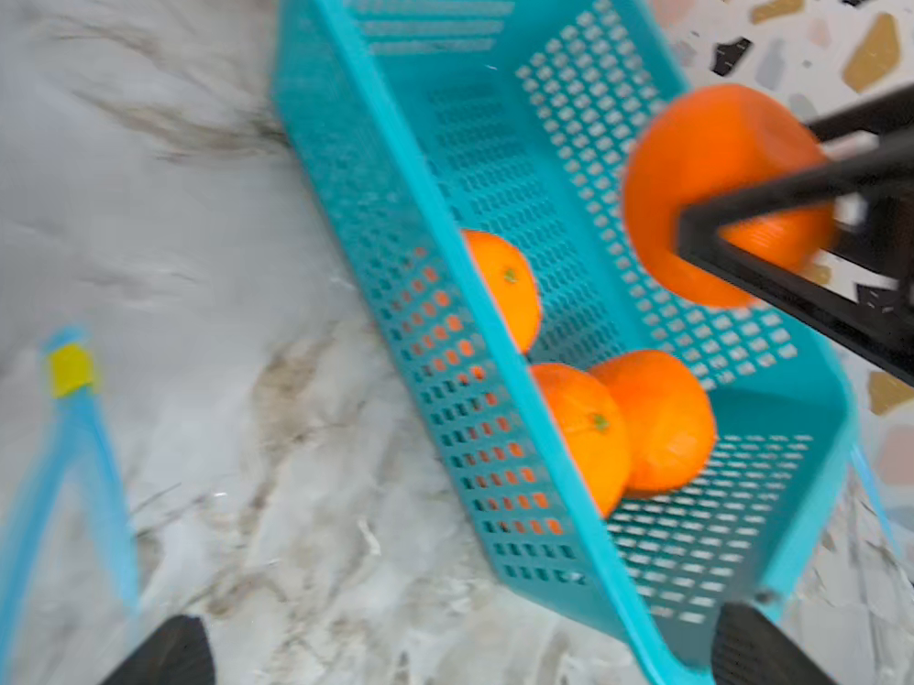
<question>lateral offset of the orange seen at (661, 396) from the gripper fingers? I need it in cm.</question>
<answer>right 10.0 cm</answer>
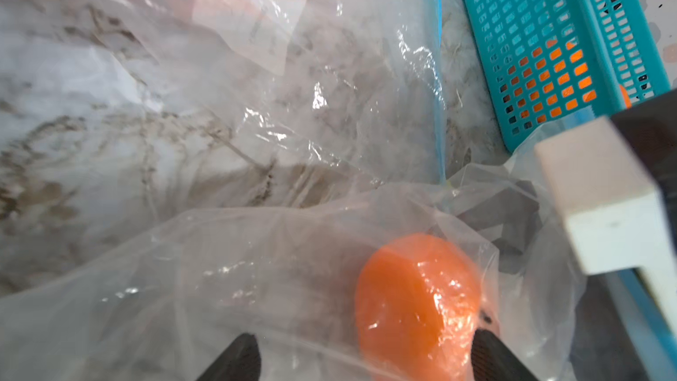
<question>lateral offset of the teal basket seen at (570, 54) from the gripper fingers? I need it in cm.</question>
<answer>right 16.0 cm</answer>
